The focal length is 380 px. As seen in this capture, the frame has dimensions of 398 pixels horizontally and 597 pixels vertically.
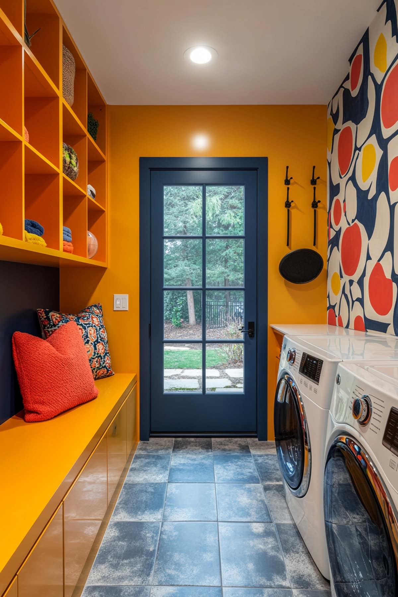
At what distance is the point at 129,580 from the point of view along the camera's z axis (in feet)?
4.84

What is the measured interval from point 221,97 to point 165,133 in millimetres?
473

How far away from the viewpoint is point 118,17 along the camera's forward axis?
6.25 ft

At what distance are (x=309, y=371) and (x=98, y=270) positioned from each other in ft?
6.03

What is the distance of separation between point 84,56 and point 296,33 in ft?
4.02

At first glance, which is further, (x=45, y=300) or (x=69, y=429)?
(x=45, y=300)

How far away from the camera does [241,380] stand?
2879 millimetres

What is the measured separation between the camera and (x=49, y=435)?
1.59 meters

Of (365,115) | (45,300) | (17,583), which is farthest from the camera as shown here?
(45,300)

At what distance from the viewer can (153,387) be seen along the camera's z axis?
2.86 meters

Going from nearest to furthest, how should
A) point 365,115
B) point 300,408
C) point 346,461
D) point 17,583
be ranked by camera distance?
1. point 17,583
2. point 346,461
3. point 300,408
4. point 365,115

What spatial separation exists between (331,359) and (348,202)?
54.2 inches

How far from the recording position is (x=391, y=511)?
2.63ft

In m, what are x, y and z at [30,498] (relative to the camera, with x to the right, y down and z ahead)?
(-0.50, 0.59, 1.11)

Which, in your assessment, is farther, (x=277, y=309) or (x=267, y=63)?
(x=277, y=309)

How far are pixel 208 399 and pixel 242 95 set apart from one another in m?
2.22

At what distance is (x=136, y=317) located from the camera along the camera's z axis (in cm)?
284

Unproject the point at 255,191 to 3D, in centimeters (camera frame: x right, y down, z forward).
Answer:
(42, -80, 283)

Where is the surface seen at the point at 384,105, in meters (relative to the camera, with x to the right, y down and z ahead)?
(0.90, -0.94, 1.83)

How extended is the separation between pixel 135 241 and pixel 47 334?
0.97 meters

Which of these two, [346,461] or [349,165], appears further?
[349,165]

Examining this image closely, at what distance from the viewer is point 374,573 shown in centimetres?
90

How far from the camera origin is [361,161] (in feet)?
7.00
